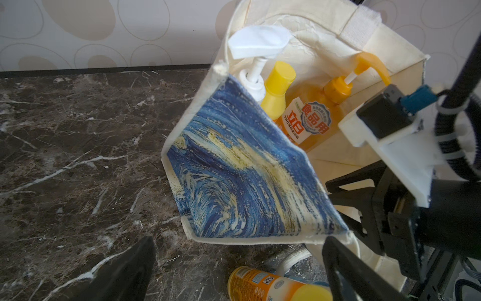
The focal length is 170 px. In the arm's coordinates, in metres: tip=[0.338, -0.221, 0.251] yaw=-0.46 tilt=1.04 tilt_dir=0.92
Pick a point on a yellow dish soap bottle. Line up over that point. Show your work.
Yellow dish soap bottle: at (281, 77)
Spot straight below the gripper: (195, 253)
Error right in the picture ≈ 0.048 m
Error up in the picture ≈ 0.150 m
Picture right, in the arm's axes = (cos(yaw), sin(yaw)) = (cos(-0.46), sin(-0.46)) = (0.896, -0.444)
Picture up, in the arm's axes = (-sin(yaw), cos(yaw)) = (0.444, 0.896)
Move = error right · picture right + error up · picture up = 0.048 · (0.896, -0.444) + 0.150 · (0.444, 0.896) = (0.110, 0.113) m
Goal = tip + move = (0.338, -0.221) + (0.110, 0.113) = (0.448, -0.108) m
Distance to move = √(0.110² + 0.113²) = 0.158 m
Lined up before moving (within 0.02 m)? 0.158 ≥ 0.02, so no
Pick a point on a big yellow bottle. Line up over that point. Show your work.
Big yellow bottle: at (311, 117)
Spot straight below the gripper: (195, 253)
Error right in the picture ≈ 0.135 m
Error up in the picture ≈ 0.167 m
Picture right, in the arm's axes = (cos(yaw), sin(yaw)) = (cos(-0.46), sin(-0.46)) = (0.896, -0.444)
Picture up, in the arm's axes = (-sin(yaw), cos(yaw)) = (0.444, 0.896)
Move = error right · picture right + error up · picture up = 0.135 · (0.896, -0.444) + 0.167 · (0.444, 0.896) = (0.195, 0.090) m
Goal = tip + move = (0.338, -0.221) + (0.195, 0.090) = (0.533, -0.131) m
Distance to move = √(0.195² + 0.090²) = 0.215 m
Lined up before moving (within 0.02 m)? 0.215 ≥ 0.02, so no
